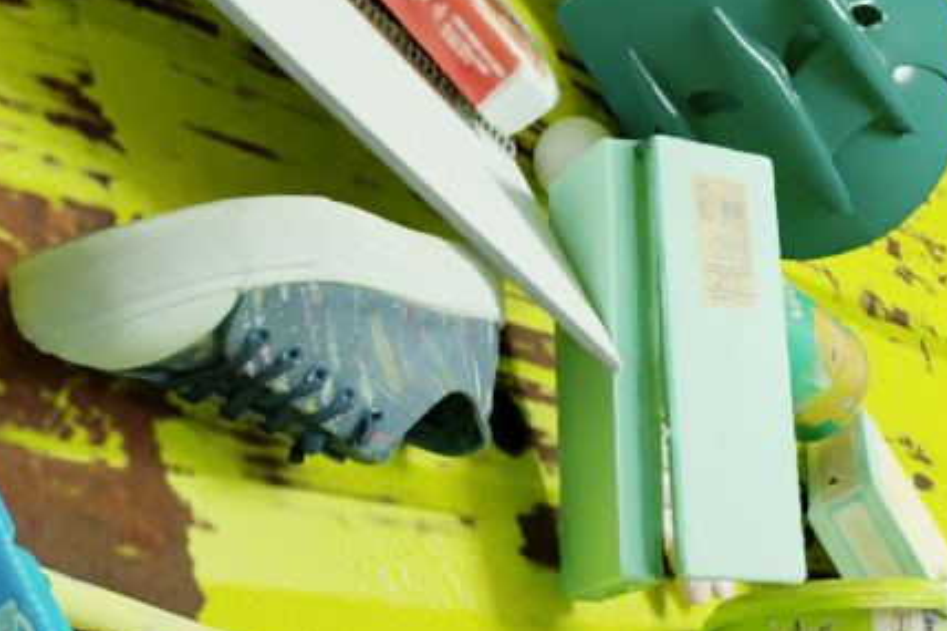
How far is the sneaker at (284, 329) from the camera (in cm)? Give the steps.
Opposite edges: (12, 317), (500, 338)
True size across the line of sight ≈ 16.6 cm
Apparent size = √((500 - 12)² + (338 - 317)²) = 488 px
Focal length ≈ 2030 px
Distance from the camera = focal length × true size / apparent size = 2030 × 16.6 / 488 = 69.1 cm
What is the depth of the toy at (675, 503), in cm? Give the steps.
Opposite edges: (663, 430), (730, 599)
True size across the line of sight ≈ 8.4 cm
Apparent size = √((730 - 663)² + (599 - 430)²) = 182 px
Distance from the camera = focal length × true size / apparent size = 2030 × 8.4 / 182 = 93.7 cm
